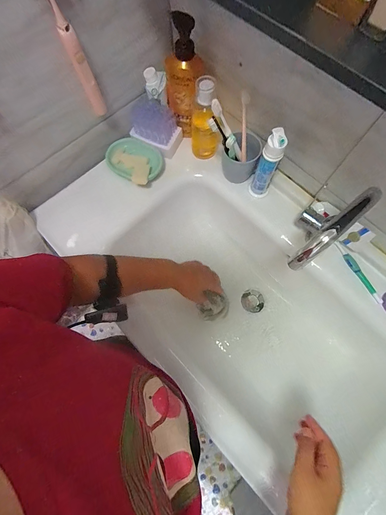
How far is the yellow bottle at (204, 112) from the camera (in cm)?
55.0
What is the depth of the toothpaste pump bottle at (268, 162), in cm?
52.0
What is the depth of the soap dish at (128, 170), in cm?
60.7
